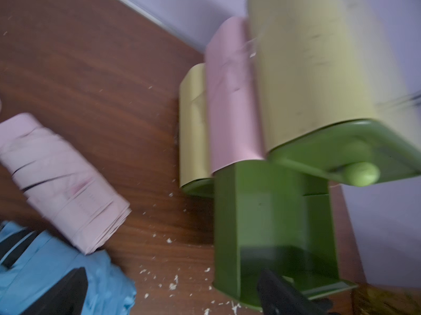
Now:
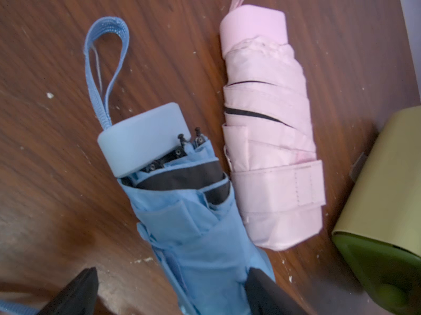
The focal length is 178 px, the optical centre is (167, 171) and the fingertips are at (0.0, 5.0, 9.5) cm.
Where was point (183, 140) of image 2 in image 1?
out of view
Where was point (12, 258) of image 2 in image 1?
out of view
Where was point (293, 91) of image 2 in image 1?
[52, 155]
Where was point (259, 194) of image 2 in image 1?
[64, 228]
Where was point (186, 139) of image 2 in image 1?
out of view
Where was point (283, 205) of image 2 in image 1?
[81, 223]
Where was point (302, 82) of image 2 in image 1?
[60, 144]
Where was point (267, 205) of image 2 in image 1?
[72, 229]
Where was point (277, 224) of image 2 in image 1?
[83, 235]
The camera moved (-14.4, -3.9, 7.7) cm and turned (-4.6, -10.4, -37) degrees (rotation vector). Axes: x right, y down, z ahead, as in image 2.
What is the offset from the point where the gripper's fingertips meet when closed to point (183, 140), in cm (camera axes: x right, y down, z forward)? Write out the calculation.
In image 1: out of view, so can't triangulate
Depth ≈ 9.7 cm
Right of the camera ≈ 0.9 cm
Down from the camera ≈ -1.5 cm
From the fingertips = (right, down, depth) - fingertips = (0.9, -1.5, 9.7) - (0.0, 5.0, 9.5) = (0.9, -6.5, 0.2) cm
Between the fingers? no
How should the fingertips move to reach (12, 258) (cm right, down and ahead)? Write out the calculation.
In image 1: out of view, so can't triangulate
Depth ≈ 9.4 cm
Right of the camera ≈ -8.2 cm
Down from the camera ≈ 4.3 cm
From the fingertips = (right, down, depth) - fingertips = (-8.2, 4.3, 9.4) - (0.0, 5.0, 9.5) = (-8.2, -0.7, -0.1) cm
Between the fingers? no
